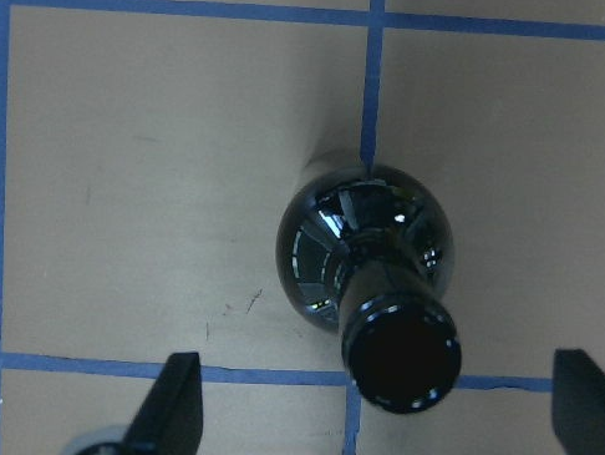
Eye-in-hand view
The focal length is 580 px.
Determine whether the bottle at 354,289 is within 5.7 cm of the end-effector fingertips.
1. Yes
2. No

1

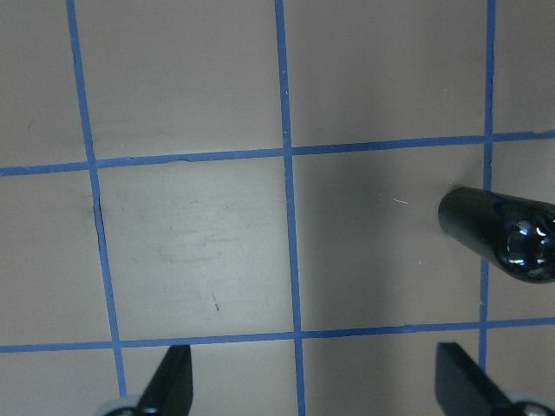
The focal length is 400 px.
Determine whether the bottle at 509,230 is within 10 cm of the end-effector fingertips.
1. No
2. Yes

1

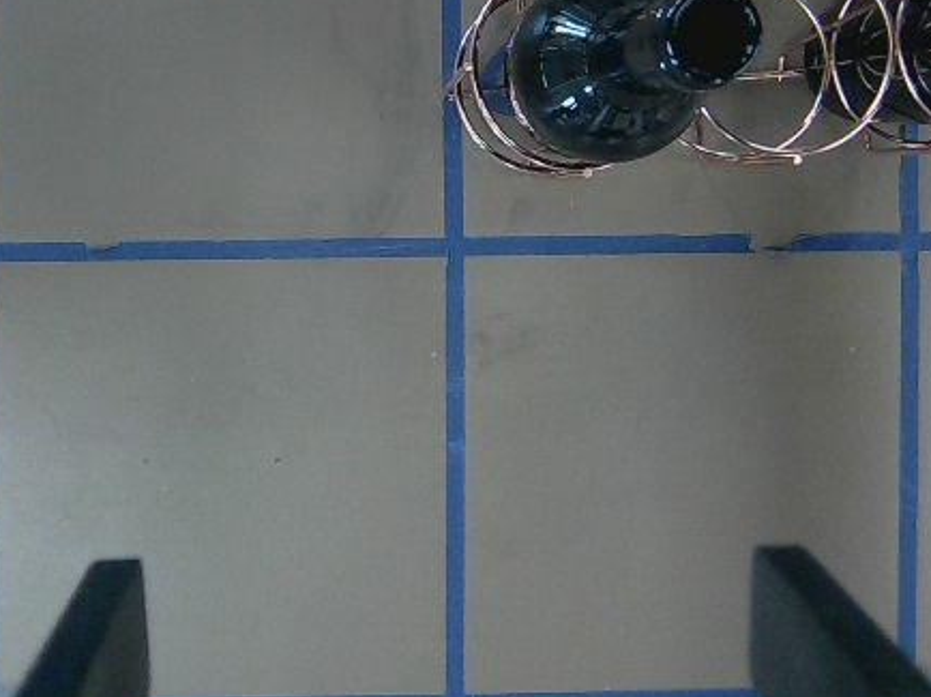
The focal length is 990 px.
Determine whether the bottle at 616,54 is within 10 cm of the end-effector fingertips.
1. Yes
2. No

2

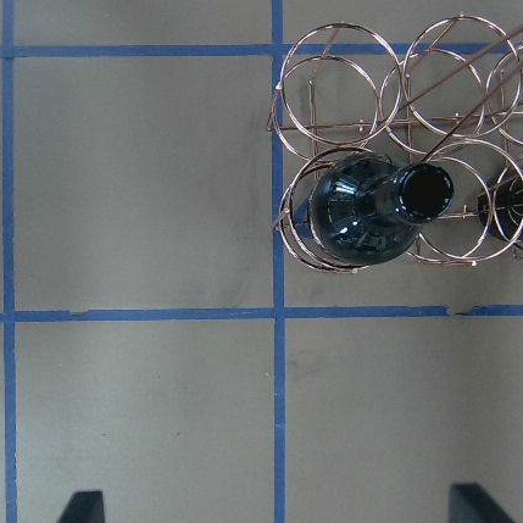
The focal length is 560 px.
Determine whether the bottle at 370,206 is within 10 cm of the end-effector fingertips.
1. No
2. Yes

1

